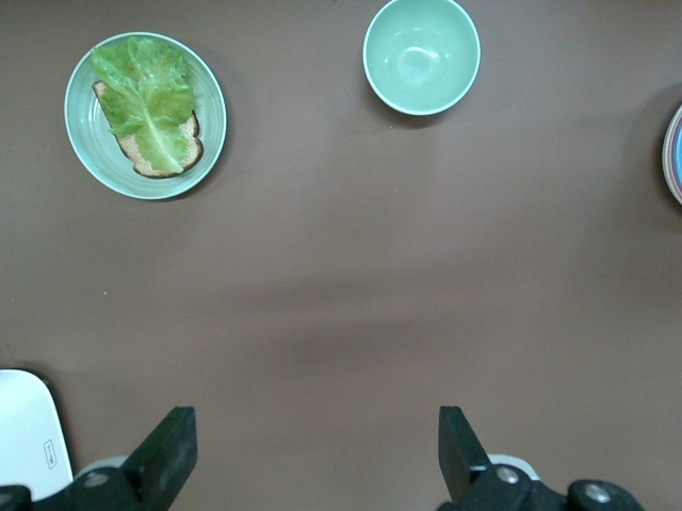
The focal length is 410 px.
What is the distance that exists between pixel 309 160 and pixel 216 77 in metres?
0.158

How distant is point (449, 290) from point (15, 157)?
0.602 m

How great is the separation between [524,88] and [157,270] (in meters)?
0.541

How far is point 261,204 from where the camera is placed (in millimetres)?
547

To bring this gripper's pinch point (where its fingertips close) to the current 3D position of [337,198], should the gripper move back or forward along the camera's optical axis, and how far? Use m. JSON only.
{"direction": "forward", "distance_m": 0.382}

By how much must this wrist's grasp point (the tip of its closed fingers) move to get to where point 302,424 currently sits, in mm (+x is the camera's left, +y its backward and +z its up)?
(51, -429, -174)

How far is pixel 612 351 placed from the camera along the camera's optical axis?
578mm

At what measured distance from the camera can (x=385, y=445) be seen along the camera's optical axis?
59.7cm

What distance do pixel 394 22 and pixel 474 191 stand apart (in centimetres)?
23.1

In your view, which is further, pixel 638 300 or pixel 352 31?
pixel 638 300

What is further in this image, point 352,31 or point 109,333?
point 109,333

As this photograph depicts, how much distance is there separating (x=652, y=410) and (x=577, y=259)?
0.837 ft

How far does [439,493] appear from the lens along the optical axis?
0.608 metres

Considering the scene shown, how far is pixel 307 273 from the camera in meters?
0.560

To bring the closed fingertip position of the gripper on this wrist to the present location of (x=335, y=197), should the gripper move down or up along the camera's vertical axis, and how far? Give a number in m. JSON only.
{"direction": "up", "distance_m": 0.145}

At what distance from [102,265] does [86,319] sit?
82mm

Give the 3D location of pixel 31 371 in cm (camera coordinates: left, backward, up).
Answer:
(44.4, -58.1, -15.8)

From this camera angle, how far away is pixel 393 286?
563mm

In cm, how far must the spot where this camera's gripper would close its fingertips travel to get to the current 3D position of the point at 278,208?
41.3

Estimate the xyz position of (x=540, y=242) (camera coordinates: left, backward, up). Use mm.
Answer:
(-265, -555, 24)

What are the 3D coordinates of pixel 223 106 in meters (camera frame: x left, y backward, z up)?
(0.152, -0.515, 0.192)

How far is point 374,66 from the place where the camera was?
504 mm

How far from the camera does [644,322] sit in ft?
1.876

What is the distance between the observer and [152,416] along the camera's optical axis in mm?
591

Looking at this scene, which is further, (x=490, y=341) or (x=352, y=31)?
(x=490, y=341)
